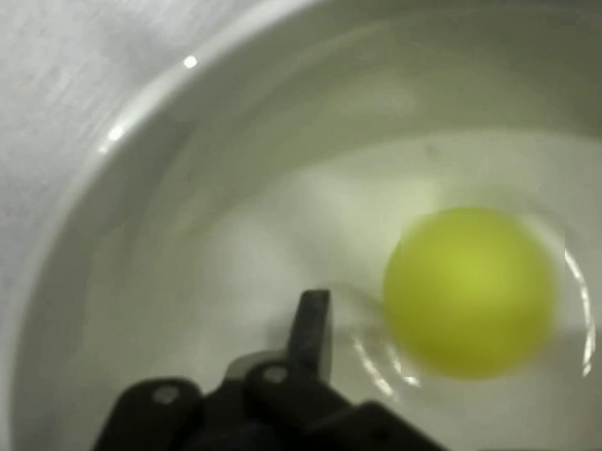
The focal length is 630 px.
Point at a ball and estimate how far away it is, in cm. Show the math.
Position in the image: (469, 293)
Edge pixels: (383, 293), (555, 293)
Apparent span = 555 - 383 = 172 px
Real span: about 4.2 cm
Depth = focal length * real span / apparent span = 630 * 4.2 / 172 = 15.4 cm
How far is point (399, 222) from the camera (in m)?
0.161
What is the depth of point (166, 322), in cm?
14.1
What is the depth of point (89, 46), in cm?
16.0
